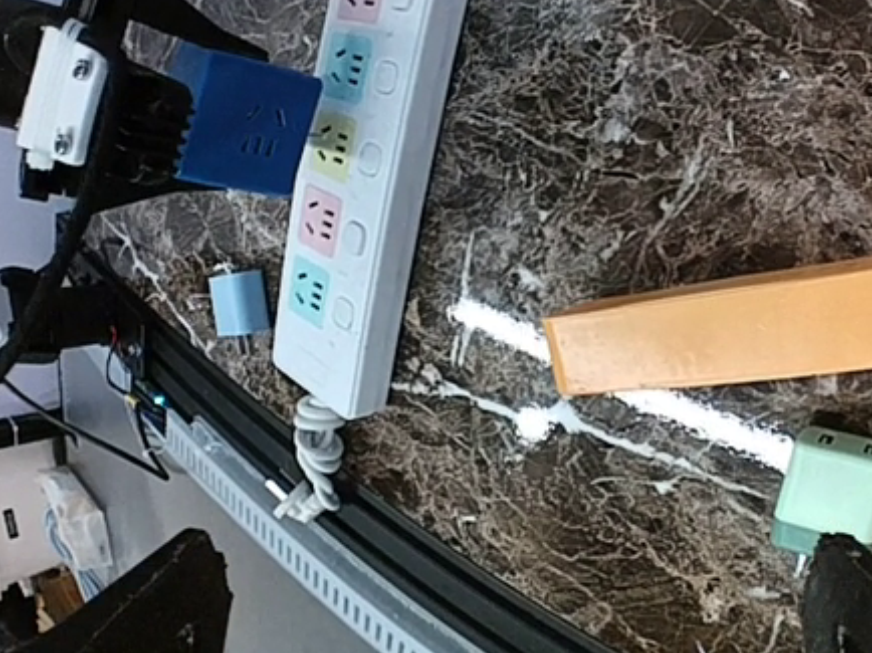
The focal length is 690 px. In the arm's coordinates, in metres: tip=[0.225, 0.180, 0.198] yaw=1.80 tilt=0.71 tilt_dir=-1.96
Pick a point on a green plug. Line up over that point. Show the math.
Green plug: pixel (840, 477)
Spot straight below the gripper: (771, 370)
Offset right in the picture ≈ 0.023 m
Offset up in the picture ≈ -0.043 m
Picture right, in the arm's axes = (cos(yaw), sin(yaw)) = (cos(1.80), sin(1.80)) = (-0.227, 0.974)
Picture up, in the arm's axes = (-sin(yaw), cos(yaw)) = (-0.974, -0.227)
Move = offset right × picture right + offset up × picture up = 0.023 × (-0.227, 0.974) + (-0.043) × (-0.974, -0.227) = (0.037, 0.032) m
Target = tip + move = (0.225, 0.180) + (0.037, 0.032) = (0.262, 0.212) m
Distance to move = √(0.037² + 0.032²) = 0.049 m
Already lined up (within 0.02 m)? 0.049 ≥ 0.02, so no
